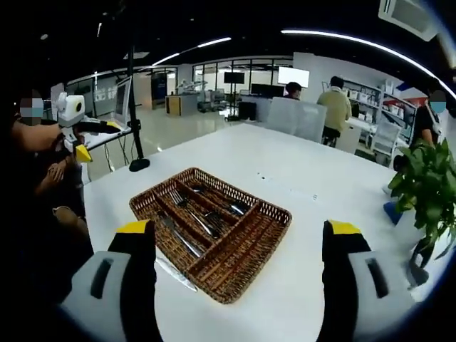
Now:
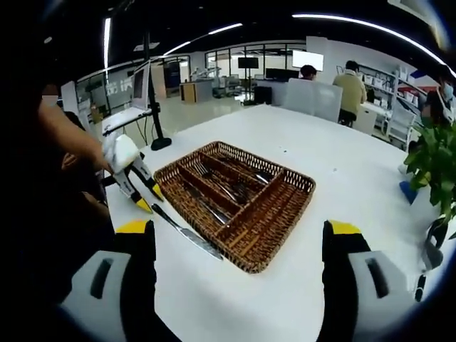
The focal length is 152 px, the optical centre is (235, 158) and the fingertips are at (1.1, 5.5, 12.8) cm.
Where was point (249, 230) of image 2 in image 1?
[221, 263]
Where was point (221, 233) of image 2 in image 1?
[194, 266]
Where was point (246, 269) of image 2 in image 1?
[219, 301]
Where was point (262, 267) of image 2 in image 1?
[234, 299]
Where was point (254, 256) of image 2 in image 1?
[227, 288]
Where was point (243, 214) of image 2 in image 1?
[216, 248]
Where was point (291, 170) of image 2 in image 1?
[266, 202]
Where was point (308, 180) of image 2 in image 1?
[285, 213]
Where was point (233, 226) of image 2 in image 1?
[206, 259]
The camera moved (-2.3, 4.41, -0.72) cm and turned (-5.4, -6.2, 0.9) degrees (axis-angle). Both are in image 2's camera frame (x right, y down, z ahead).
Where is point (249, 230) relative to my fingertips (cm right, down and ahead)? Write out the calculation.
In image 1: (221, 263)
Lens distortion: too large to triangulate
Depth ≈ 27.6 cm
Right of the camera ≈ 2.6 cm
Down from the camera ≈ 14.3 cm
From the fingertips = (right, down, depth) − fingertips = (2.6, 14.3, 27.6) − (1.1, 5.5, 12.8) = (1.5, 8.8, 14.8) cm
Between the fingers? no
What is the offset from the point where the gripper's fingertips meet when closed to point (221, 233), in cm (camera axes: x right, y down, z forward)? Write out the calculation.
In image 1: (194, 266)
Lens distortion: too large to triangulate
Depth ≈ 24.0 cm
Right of the camera ≈ -2.5 cm
Down from the camera ≈ 13.0 cm
From the fingertips = (right, down, depth) − fingertips = (-2.5, 13.0, 24.0) − (1.1, 5.5, 12.8) = (-3.6, 7.5, 11.2) cm
Between the fingers? no
